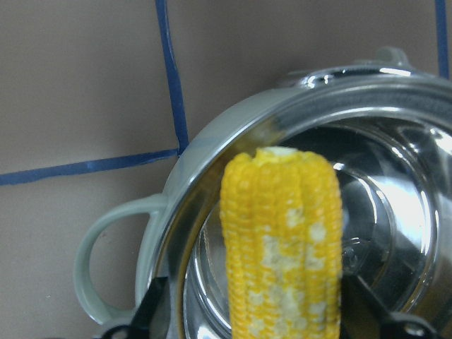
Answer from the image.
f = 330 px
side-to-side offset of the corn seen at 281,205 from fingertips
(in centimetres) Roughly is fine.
right: 1 centimetre
